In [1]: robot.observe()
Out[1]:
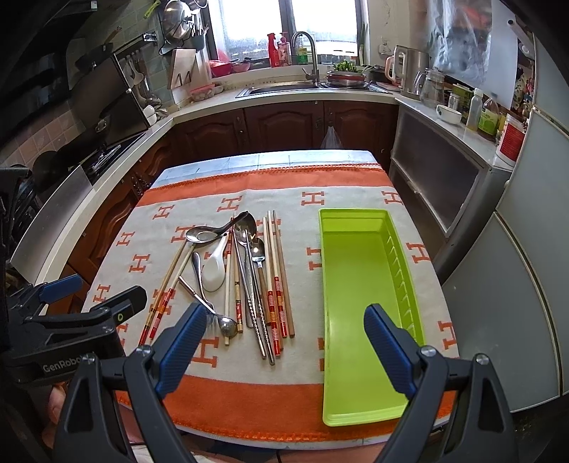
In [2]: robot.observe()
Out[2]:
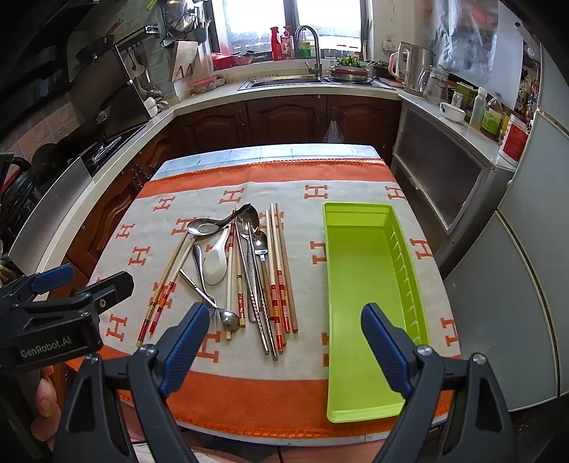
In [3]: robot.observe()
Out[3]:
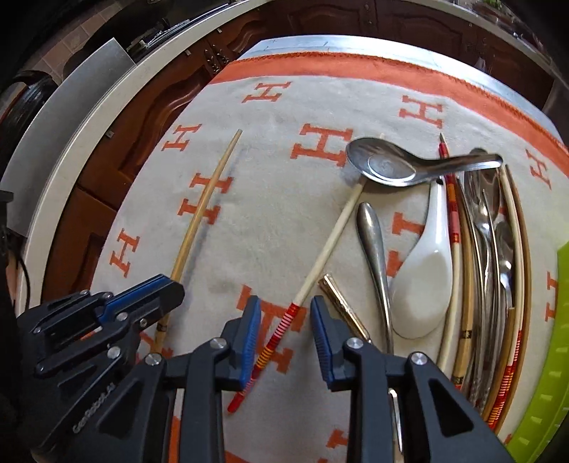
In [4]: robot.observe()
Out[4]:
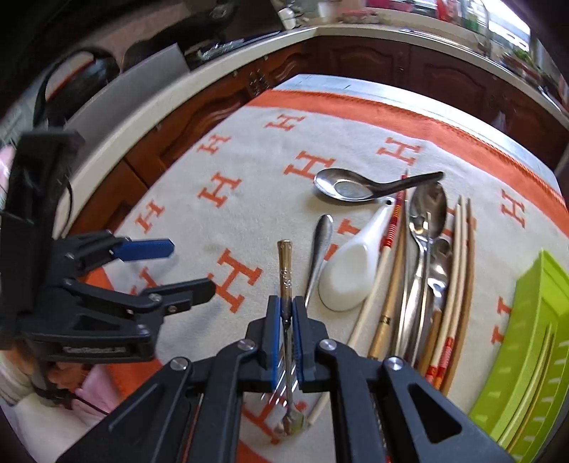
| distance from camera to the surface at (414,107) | 27.3 centimeters. |
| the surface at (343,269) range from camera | 15.6 centimeters. |
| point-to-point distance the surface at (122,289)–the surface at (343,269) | 25.2 centimeters. |
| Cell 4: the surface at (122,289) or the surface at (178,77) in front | The surface at (122,289). |
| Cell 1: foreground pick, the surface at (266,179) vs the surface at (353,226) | The surface at (353,226). |
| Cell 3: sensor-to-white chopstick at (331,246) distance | 13.6 centimeters. |
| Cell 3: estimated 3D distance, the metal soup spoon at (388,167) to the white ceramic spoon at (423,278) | 8.6 centimeters. |
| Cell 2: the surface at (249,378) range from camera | 22.0 centimeters. |
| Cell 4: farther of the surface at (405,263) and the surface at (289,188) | The surface at (289,188). |
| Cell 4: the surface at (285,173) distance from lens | 23.5 centimeters. |
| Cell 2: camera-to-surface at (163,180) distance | 52.0 centimeters. |
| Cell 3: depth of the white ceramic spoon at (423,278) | 10.2 centimeters. |
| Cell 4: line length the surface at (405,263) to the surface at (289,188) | 13.6 centimeters. |
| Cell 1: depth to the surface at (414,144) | 73.3 centimeters. |
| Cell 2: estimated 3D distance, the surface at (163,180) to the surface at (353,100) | 85.6 centimeters. |
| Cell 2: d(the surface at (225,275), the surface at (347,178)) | 32.3 centimeters. |
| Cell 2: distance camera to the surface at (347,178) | 44.7 centimeters. |
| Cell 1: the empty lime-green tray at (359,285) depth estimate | 29.4 centimeters. |
